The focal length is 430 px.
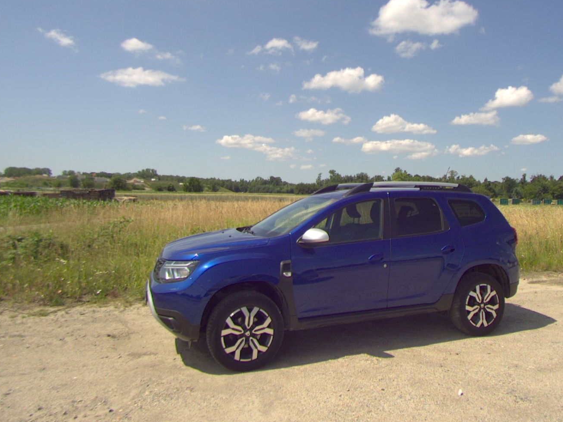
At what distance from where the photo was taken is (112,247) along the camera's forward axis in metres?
8.02

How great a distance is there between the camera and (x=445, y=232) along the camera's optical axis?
453 cm

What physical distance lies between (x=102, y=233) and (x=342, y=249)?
256 inches

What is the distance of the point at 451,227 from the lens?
4606mm

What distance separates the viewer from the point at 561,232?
405 inches

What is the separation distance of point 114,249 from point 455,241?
6.67 metres

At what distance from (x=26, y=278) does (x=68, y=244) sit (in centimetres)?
160

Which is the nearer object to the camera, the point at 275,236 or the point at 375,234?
the point at 275,236

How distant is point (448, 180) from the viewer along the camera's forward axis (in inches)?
193

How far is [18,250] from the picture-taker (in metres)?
7.57

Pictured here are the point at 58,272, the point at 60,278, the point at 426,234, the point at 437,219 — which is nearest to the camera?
the point at 426,234

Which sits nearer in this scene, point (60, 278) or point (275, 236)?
point (275, 236)

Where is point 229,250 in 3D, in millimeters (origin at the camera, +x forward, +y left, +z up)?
(3886, 451, -338)

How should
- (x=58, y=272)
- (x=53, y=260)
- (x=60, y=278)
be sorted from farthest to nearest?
(x=53, y=260) > (x=58, y=272) > (x=60, y=278)

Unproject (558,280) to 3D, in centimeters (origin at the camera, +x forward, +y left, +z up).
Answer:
(788, -539, -131)

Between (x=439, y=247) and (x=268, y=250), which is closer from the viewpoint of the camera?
(x=268, y=250)

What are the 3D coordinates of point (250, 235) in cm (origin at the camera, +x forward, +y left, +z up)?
(456, 32, -24)

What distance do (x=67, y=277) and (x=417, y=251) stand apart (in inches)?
202

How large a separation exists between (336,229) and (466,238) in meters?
1.68

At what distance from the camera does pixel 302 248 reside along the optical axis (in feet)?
13.3

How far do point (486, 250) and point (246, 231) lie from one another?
276cm

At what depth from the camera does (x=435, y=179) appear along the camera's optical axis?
481cm

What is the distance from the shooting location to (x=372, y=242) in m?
4.25
